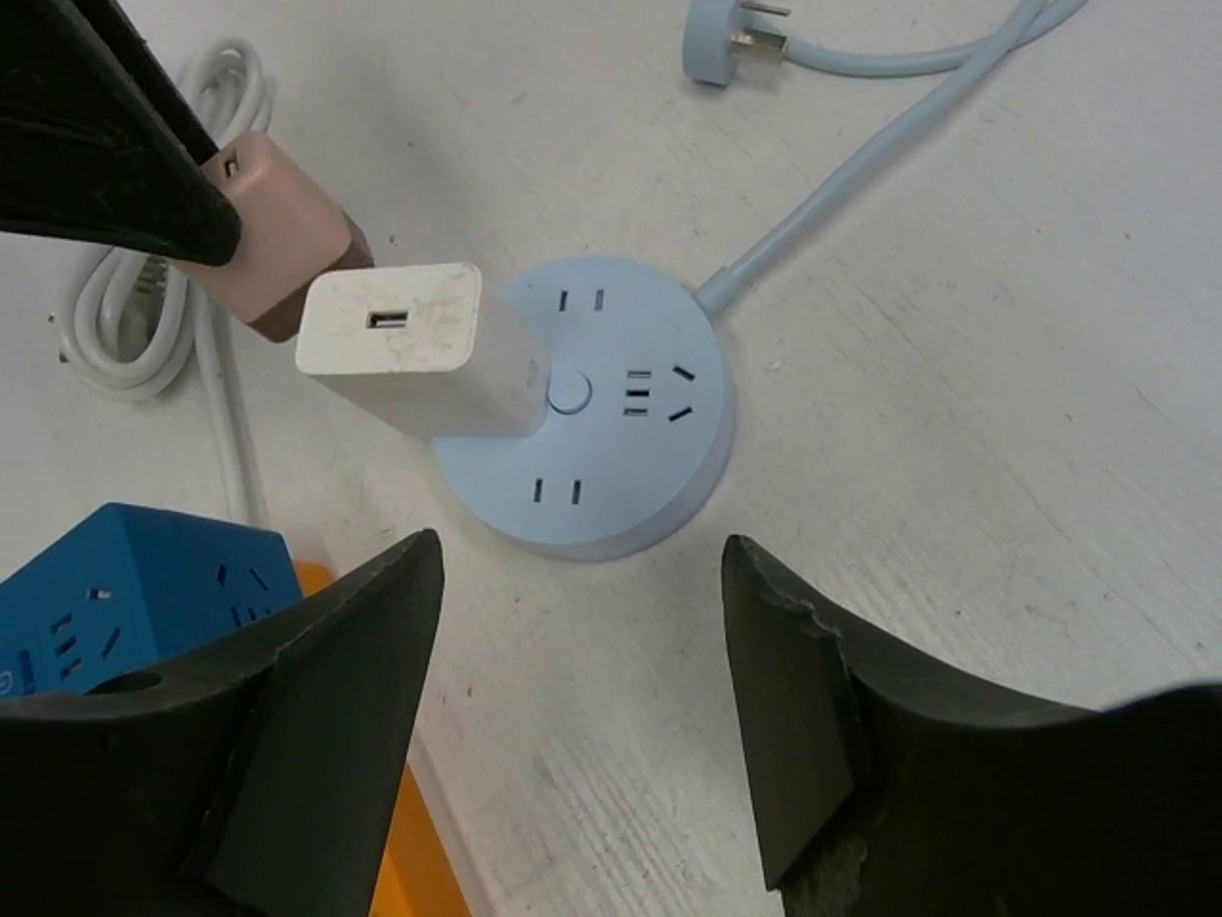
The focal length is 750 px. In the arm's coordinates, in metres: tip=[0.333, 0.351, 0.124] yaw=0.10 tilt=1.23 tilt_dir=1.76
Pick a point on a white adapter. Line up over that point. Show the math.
White adapter: at (417, 344)
Going straight down, the gripper lands at: (668, 622)
Error right in the picture ≈ -0.051 m
Error up in the picture ≈ 0.061 m
Picture right, in the arm's axes = (cos(yaw), sin(yaw)) = (cos(0.10), sin(0.10)) = (0.995, 0.100)
Picture up, in the arm's axes = (-sin(yaw), cos(yaw)) = (-0.100, 0.995)
Move = error right × picture right + error up × picture up = -0.051 × (0.995, 0.100) + 0.061 × (-0.100, 0.995) = (-0.057, 0.056) m
Goal = tip + move = (0.333, 0.351) + (-0.057, 0.056) = (0.276, 0.407) m
Distance to move = √((-0.057)² + 0.056²) = 0.080 m
Lined up before the move (within 0.02 m)? 0.080 ≥ 0.02, so no
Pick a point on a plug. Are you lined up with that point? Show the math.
Plug: at (718, 33)
Going straight down, the gripper lands at: (668, 622)
Error right in the picture ≈ 0.028 m
Error up in the picture ≈ 0.209 m
Picture right, in the arm's axes = (cos(yaw), sin(yaw)) = (cos(0.10), sin(0.10)) = (0.995, 0.100)
Picture up, in the arm's axes = (-sin(yaw), cos(yaw)) = (-0.100, 0.995)
Move = error right × picture right + error up × picture up = 0.028 × (0.995, 0.100) + 0.209 × (-0.100, 0.995) = (0.007, 0.211) m
Goal = tip + move = (0.333, 0.351) + (0.007, 0.211) = (0.340, 0.562) m
Distance to move = √(0.007² + 0.211²) = 0.211 m
Lined up (within 0.02 m)? 0.211 ≥ 0.02, so no
